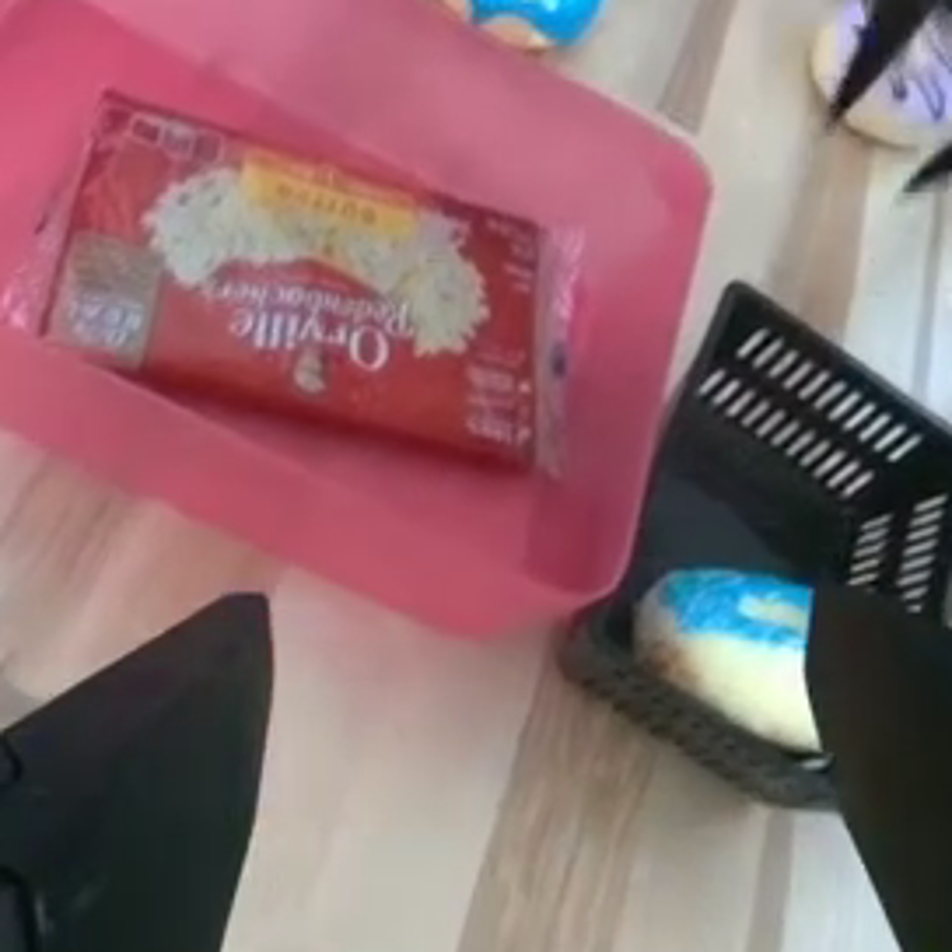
[request] What is the real-world size of the red popcorn packet at its longest?
A. 53 mm B. 115 mm C. 78 mm D. 169 mm
[reply] D.
[request] Distance from the red popcorn packet at (306, 292) to the blue-iced donut at (733, 642)?
A. 549 mm B. 307 mm C. 96 mm D. 172 mm
[reply] D.
